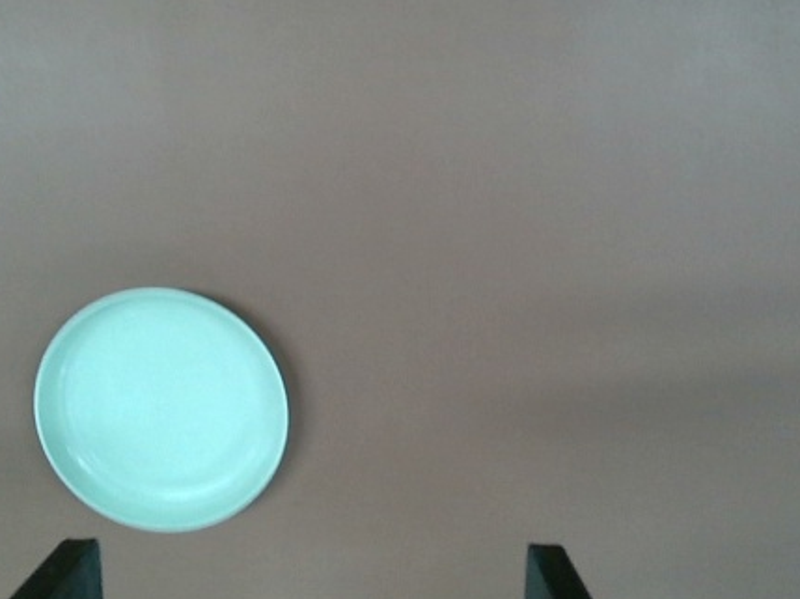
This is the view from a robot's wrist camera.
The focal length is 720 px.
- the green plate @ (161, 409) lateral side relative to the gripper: left
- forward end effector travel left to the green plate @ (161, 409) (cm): 41.4
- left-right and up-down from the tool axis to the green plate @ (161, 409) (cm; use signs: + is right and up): (-15.3, -7.9)
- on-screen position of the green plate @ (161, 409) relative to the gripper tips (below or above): above
